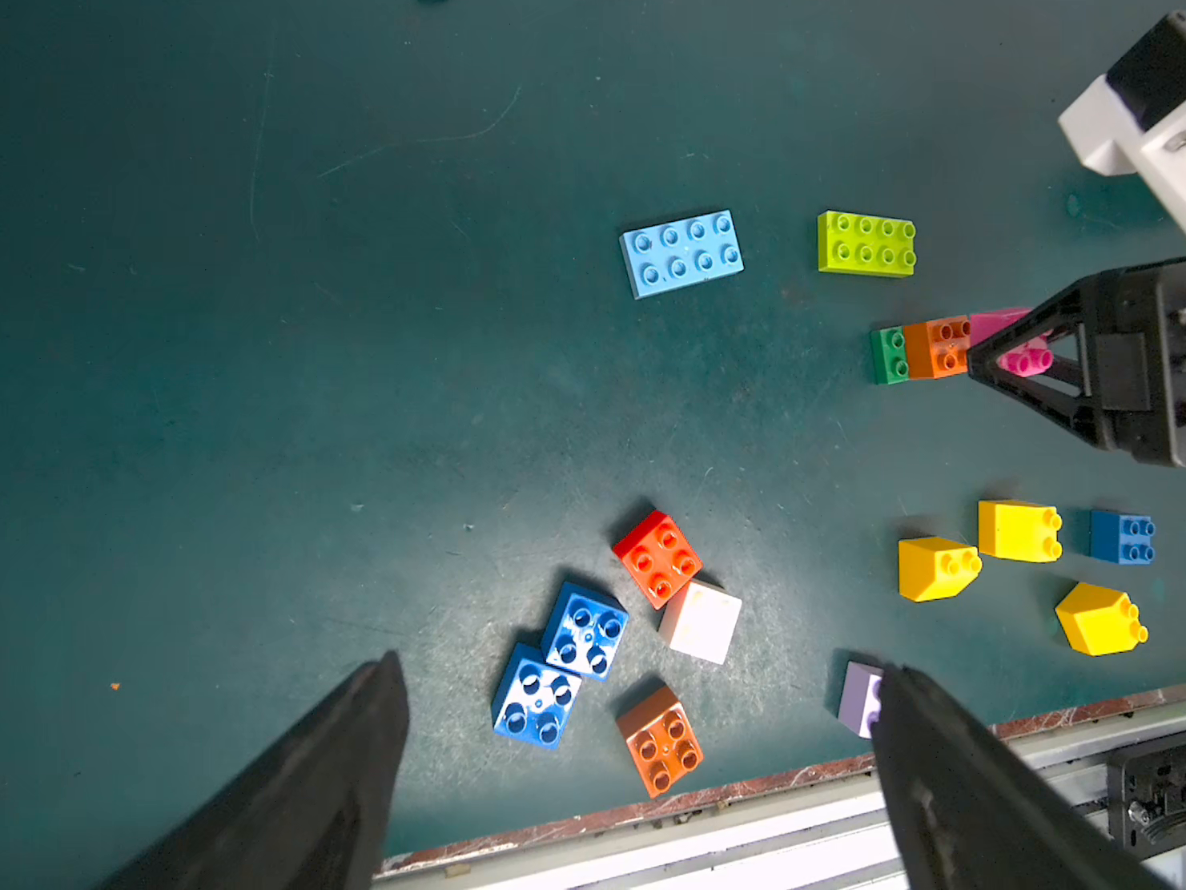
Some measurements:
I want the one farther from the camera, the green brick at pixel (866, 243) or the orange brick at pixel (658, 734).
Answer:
The green brick
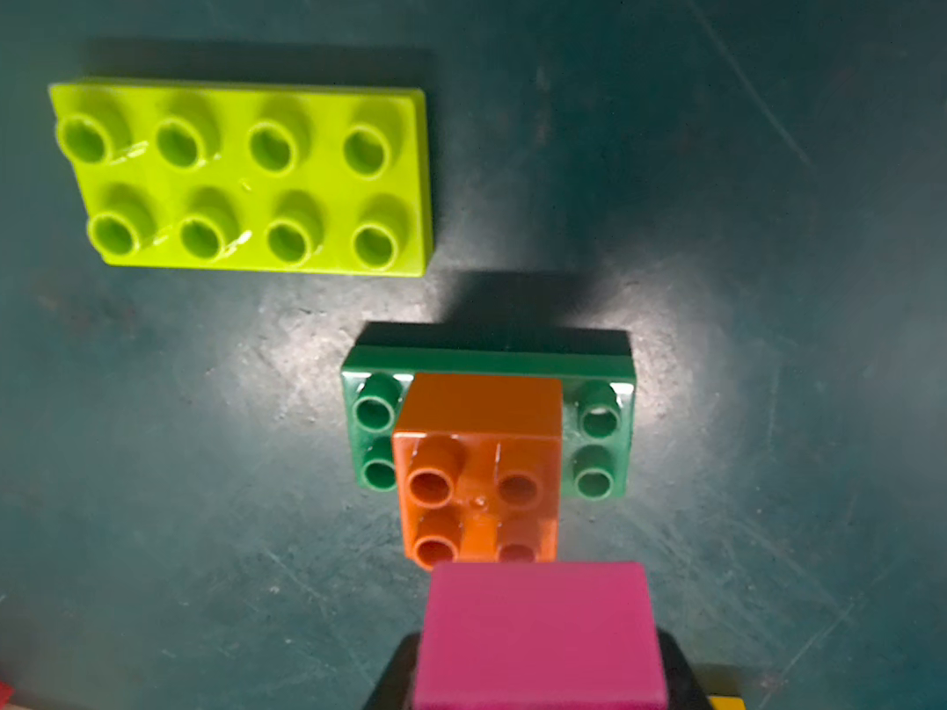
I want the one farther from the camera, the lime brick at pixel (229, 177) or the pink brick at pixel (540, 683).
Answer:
The lime brick
